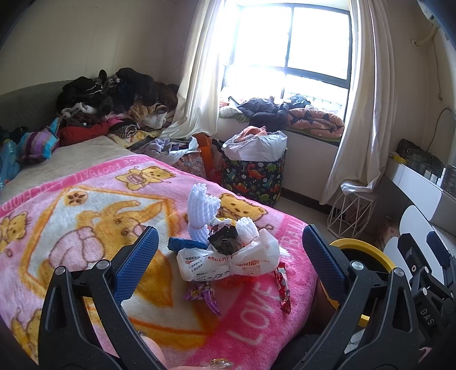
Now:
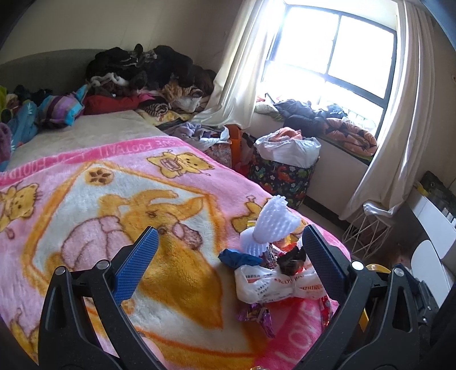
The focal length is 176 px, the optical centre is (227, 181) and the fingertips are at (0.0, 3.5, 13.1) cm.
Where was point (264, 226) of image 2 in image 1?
[190, 212]
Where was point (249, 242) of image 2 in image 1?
[191, 230]
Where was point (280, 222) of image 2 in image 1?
[199, 205]
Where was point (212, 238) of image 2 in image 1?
[166, 233]
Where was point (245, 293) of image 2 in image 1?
[183, 272]
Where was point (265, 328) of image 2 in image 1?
[208, 306]
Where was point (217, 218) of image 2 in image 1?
[171, 217]
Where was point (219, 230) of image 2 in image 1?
[173, 226]
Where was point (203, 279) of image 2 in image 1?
[156, 266]
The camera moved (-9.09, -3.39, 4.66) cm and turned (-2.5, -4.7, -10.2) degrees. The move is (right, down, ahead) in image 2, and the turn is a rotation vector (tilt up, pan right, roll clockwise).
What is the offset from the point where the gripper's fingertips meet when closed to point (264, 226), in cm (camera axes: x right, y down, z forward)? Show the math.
Match in image 1: (190, 212)
Lens distortion: small
With the camera's turn undone = (190, 212) rotated by (2.5, 4.7, 10.2) degrees = (201, 198)
Disparity in x = 201 − 264 = -63 px
Pixels from centre = 201 − 227 = -26 px
Depth = (focal length × move right − pixels from centre × move ahead) ÷ disparity = (176 × (-9.09) − (-26) × 4.66) ÷ (-63) = (-1599.84 − (-121.16)) ÷ (-63) = -1478.68 ÷ (-63) = 23.5 cm
Right of the camera ≈ 5.1 cm
Down from the camera ≈ 6.2 cm
From the fingertips = (right, down, depth) − fingertips = (5.1, 6.2, 23.5) − (0.0, 3.5, 13.1) = (5.1, 2.7, 10.4) cm
Between the fingers? no
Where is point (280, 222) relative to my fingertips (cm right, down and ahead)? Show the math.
Match in image 1: (199, 205)
Lens distortion: small
With the camera's turn undone = (199, 205) rotated by (2.5, 4.7, 10.2) degrees = (211, 193)
Disparity in x = 211 − 280 = -69 px
Pixels from centre = 211 − 227 = -16 px
Depth = (focal length × move right − pixels from centre × move ahead) ÷ disparity = (176 × (-9.09) − (-16) × 4.66) ÷ (-69) = (-1599.84 − (-74.56)) ÷ (-69) = -1525.28 ÷ (-69) = 22.1 cm
Right of the camera ≈ 7.0 cm
Down from the camera ≈ 5.5 cm
From the fingertips = (right, down, depth) − fingertips = (7.0, 5.5, 22.1) − (0.0, 3.5, 13.1) = (7.0, 2.0, 9.0) cm
Between the fingers? no
